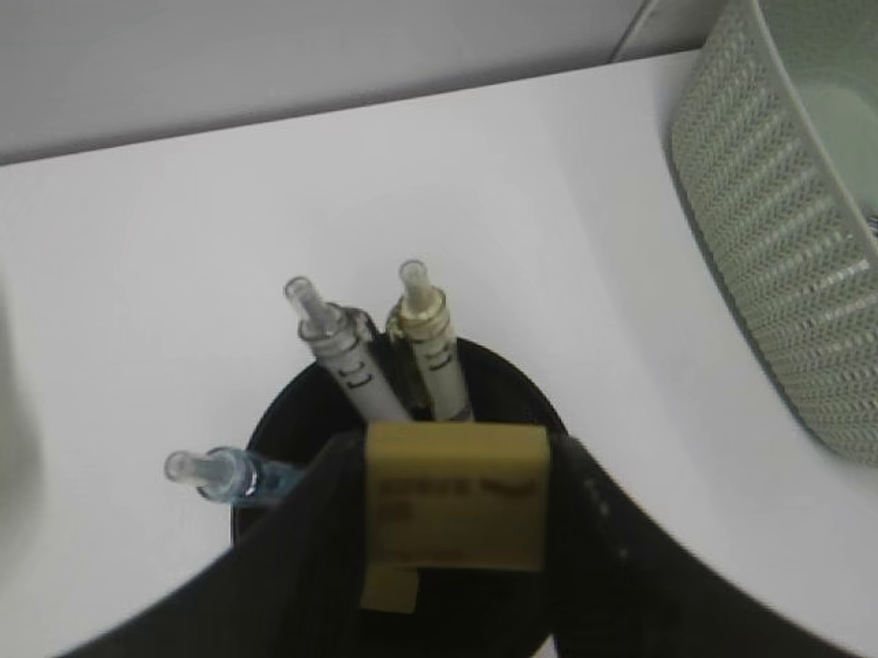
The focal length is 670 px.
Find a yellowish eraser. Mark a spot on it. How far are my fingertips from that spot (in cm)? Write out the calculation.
Where the fingertips would meet: at (454, 503), depth ≈ 12.0 cm
Yellowish eraser: at (456, 510), depth ≈ 10.7 cm
Ahead = object depth - fingertip depth = 10.7 - 12.0 = -1.3 cm
Right of the fingertips ≈ 0.0 cm
Down from the fingertips ≈ -0.3 cm
Distance = √(ahead² + right² + down²) = √((-1.3)² + 0.0² + (-0.3)²) = 1.3 cm
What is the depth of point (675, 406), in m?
0.283
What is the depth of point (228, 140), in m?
0.288
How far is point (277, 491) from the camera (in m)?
0.150
